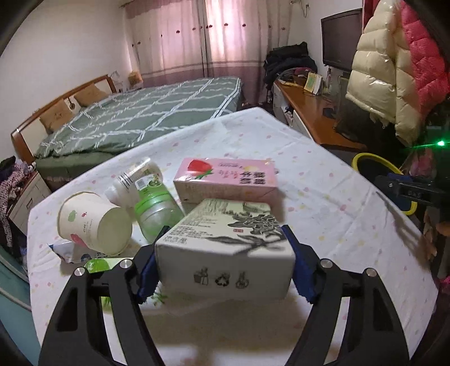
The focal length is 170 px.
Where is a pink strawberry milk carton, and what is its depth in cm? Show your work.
Pixel: (228, 177)
Opposite edges: (174, 179), (277, 184)
Apparent size = sqrt((277 - 174)**2 + (184 - 179)**2) = 103 px
Physical size ~ 11.9 cm
Distance = focal length * physical size / apparent size = 170 * 11.9 / 103 = 19.6 cm
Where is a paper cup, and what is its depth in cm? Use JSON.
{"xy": [93, 225], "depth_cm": 12.8}
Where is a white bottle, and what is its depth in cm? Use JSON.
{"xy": [133, 178], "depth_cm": 20.6}
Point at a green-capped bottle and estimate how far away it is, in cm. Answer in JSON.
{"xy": [159, 214], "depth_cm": 16.2}
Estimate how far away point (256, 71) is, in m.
2.328
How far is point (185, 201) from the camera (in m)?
0.216
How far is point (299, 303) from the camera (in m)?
0.125
